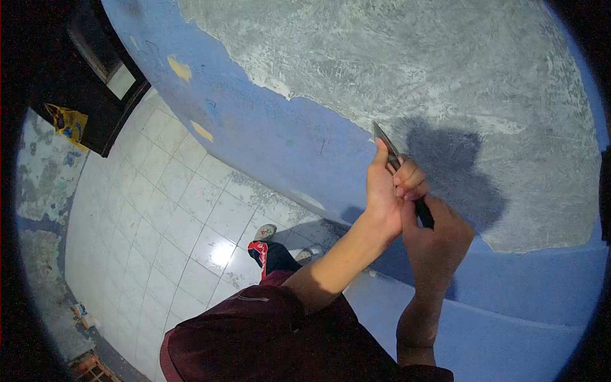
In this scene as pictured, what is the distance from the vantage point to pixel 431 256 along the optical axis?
0.200 meters

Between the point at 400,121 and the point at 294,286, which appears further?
the point at 294,286

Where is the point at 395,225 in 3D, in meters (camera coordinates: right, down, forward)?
(0.101, 0.038, 0.231)

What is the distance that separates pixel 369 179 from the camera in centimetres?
25.0

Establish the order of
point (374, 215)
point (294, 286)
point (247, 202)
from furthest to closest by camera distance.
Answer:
point (247, 202) → point (294, 286) → point (374, 215)

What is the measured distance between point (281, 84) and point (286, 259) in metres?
0.648

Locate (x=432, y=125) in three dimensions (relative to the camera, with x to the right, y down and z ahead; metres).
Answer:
(0.153, -0.092, 0.211)

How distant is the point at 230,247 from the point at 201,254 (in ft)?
0.845

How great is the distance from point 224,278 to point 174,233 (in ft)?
1.852

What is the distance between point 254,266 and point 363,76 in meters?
1.399

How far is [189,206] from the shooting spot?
4.372 feet

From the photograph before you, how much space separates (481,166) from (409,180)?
0.128 metres

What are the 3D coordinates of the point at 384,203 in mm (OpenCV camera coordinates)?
(86, 10, 233)

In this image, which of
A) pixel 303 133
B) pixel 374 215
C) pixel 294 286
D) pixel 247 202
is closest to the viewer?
pixel 374 215

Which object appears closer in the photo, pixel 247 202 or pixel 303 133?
pixel 303 133

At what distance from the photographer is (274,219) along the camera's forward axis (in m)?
1.444

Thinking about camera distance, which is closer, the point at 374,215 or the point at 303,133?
the point at 374,215

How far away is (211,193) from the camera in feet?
4.552

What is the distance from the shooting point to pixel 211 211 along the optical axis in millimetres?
1360

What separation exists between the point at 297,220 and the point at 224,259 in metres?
0.646

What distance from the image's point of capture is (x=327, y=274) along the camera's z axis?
0.289 metres

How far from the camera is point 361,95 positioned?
235mm

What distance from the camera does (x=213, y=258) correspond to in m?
1.283
